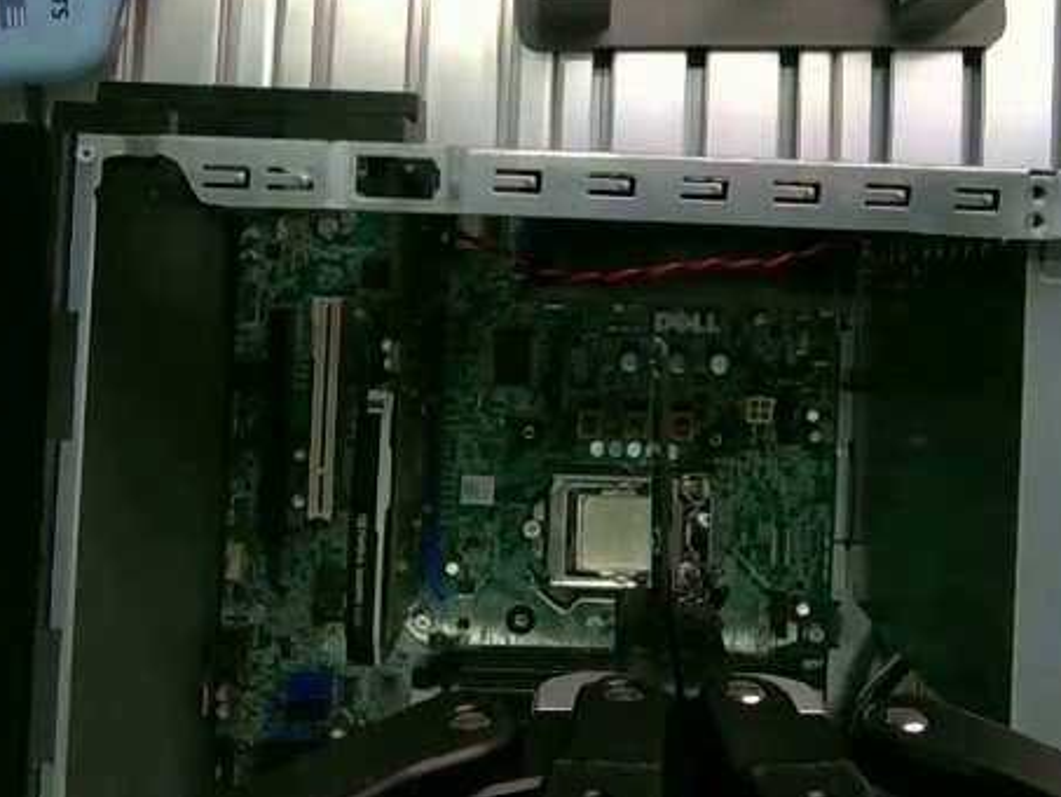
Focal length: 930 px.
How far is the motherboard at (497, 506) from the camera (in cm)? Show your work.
Real span ≈ 24.2 cm
Edge pixels: (227, 494), (831, 523)
Apparent span = sqrt((831 - 227)^2 + (523 - 494)^2) = 605 px
Distance = focal length * real span / apparent span = 930 * 24.2 / 605 = 37.2 cm
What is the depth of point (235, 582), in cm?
36.6
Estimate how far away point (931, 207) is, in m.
0.222
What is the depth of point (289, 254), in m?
0.371
